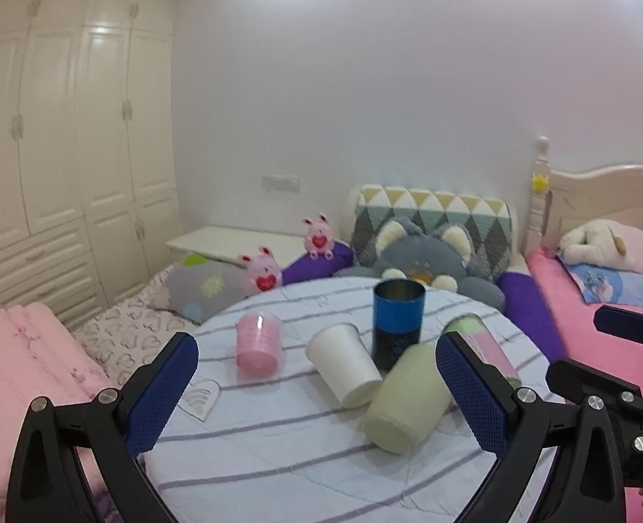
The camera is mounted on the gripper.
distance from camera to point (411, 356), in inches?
11 inches
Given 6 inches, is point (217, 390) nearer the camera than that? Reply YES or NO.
NO
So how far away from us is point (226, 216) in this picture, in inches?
71 inches
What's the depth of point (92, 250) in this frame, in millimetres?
1361 millimetres
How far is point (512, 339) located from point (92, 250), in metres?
1.99 metres
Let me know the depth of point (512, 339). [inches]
15 inches
